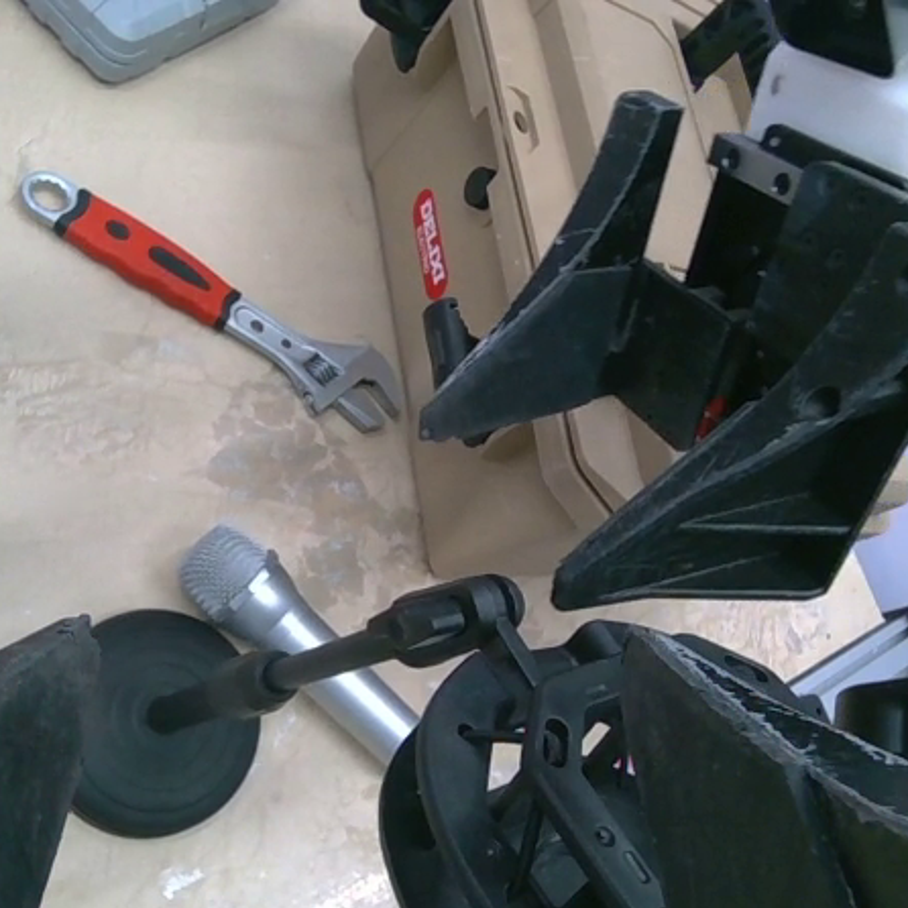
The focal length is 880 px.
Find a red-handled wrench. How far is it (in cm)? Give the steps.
Pixel: (341, 375)
Opposite edges: (26, 204), (399, 412)
Size in the image = √((399 - 26)² + (412 - 204)²) = 427 px
Physical size ≈ 25.2 cm
Distance = focal length × physical size / size in the image = 880 × 25.2 / 427 = 51.9 cm
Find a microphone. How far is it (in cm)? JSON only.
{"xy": [239, 589], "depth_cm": 44.2}
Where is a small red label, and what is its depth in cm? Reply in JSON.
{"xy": [426, 218], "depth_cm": 56.2}
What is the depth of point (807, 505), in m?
0.222
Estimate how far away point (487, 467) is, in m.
0.491
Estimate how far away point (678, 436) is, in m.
0.279
